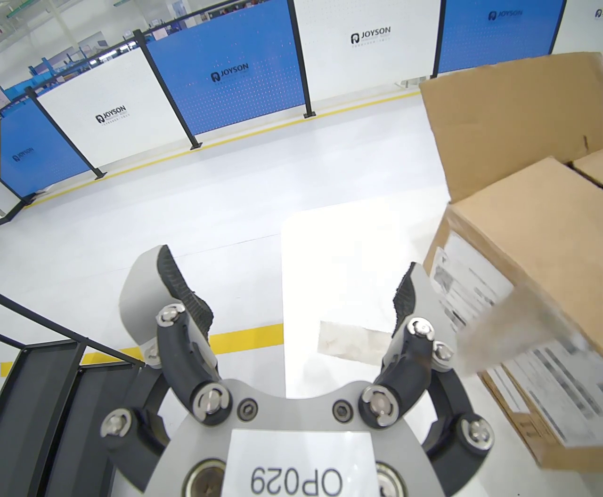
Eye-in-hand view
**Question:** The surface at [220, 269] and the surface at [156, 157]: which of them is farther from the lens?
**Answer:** surface at [156, 157]

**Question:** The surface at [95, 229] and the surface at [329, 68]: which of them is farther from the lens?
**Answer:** surface at [329, 68]

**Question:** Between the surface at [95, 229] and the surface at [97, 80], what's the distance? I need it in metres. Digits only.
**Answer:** 1.59

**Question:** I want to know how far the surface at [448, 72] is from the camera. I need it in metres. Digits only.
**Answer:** 2.27

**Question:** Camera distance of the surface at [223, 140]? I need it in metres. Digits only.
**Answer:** 2.62

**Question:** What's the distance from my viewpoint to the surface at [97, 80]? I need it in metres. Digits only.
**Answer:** 2.10

